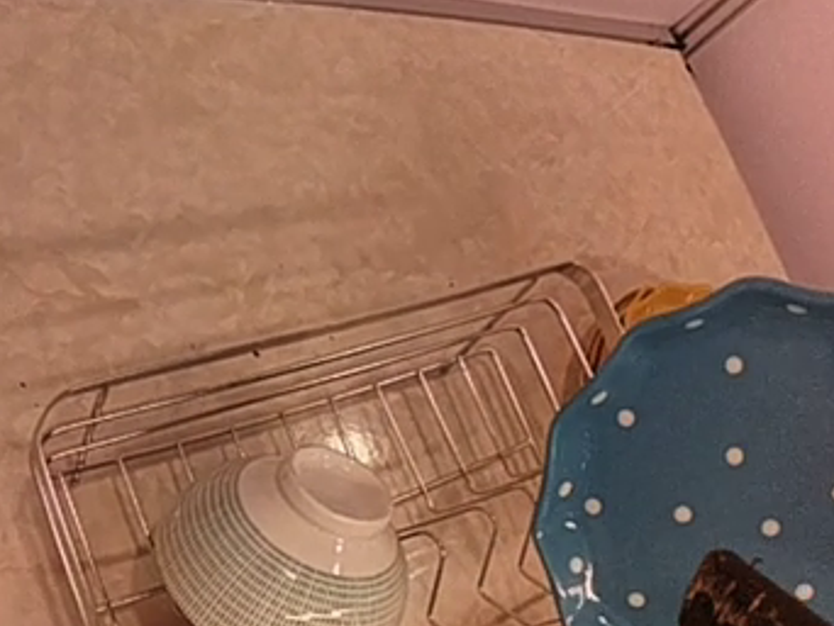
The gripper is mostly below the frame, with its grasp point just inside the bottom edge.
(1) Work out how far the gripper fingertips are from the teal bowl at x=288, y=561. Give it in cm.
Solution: 21.8 centimeters
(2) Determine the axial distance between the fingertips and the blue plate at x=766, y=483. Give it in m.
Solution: 0.147 meters
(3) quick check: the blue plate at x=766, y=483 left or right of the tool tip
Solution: right
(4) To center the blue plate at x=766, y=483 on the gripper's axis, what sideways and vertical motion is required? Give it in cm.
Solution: right: 18.1 centimeters, then down: 14.3 centimeters
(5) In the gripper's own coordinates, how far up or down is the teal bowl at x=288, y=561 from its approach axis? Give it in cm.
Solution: down: 16.4 centimeters
